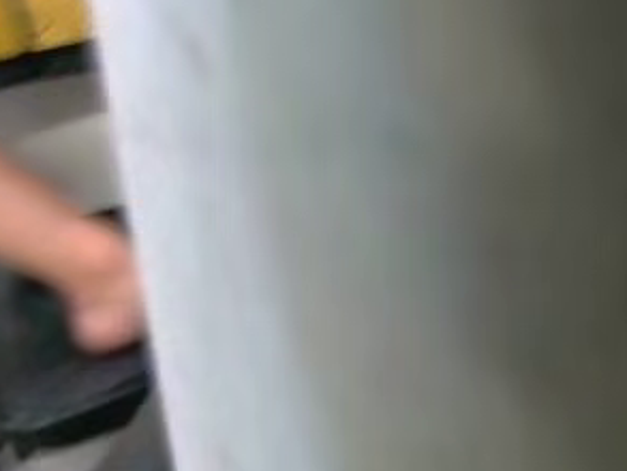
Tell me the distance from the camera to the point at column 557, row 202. 50 millimetres
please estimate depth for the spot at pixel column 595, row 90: 48 millimetres
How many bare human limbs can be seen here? There is one bare limb in view.
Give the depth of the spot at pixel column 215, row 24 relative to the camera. 54 millimetres
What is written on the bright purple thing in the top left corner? It's yellow, and no writing is visible.
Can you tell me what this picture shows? A blurry close-up of a smooth pale grey surface fills most of the view, with part of a person's bare limb, a dark object and a bit of yellow along the left side.
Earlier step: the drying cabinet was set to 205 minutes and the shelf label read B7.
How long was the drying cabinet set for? 205 minutes
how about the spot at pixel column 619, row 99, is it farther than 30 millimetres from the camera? yes
